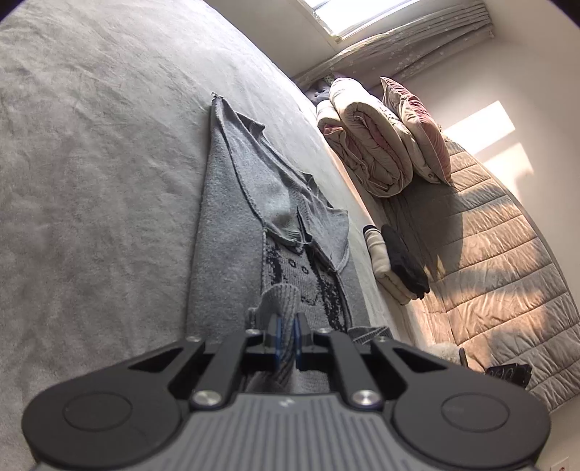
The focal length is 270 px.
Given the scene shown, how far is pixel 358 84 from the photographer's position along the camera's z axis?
1212 mm

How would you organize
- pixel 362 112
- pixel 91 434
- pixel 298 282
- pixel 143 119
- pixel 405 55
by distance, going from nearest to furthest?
pixel 91 434 → pixel 143 119 → pixel 298 282 → pixel 362 112 → pixel 405 55

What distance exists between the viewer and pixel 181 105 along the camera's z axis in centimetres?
28.5

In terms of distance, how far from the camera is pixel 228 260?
22.4cm

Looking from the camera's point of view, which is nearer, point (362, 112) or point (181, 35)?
point (181, 35)

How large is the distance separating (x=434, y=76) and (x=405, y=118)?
5.153ft

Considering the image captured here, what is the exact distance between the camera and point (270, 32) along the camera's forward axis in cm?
175.9

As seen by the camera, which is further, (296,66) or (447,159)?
(296,66)

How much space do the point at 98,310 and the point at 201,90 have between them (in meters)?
0.36

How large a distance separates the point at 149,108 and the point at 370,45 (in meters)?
2.40

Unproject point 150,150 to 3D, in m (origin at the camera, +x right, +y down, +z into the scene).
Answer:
(-0.121, -0.094, 0.209)

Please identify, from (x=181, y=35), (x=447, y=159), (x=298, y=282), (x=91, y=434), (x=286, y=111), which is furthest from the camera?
(x=447, y=159)

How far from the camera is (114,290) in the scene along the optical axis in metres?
0.13

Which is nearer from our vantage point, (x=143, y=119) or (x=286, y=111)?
(x=143, y=119)

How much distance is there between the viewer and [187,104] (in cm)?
29.7

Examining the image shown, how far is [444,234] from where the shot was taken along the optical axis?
3.459 ft

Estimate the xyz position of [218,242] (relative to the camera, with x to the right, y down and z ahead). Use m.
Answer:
(-0.057, -0.010, 0.225)

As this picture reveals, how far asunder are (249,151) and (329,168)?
1.532ft

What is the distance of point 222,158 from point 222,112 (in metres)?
0.11

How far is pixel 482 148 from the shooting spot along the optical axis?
1247 mm

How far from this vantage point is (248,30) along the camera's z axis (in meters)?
1.73

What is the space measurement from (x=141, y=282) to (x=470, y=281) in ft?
3.59

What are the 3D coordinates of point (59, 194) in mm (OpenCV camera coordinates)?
(-140, -38, 121)
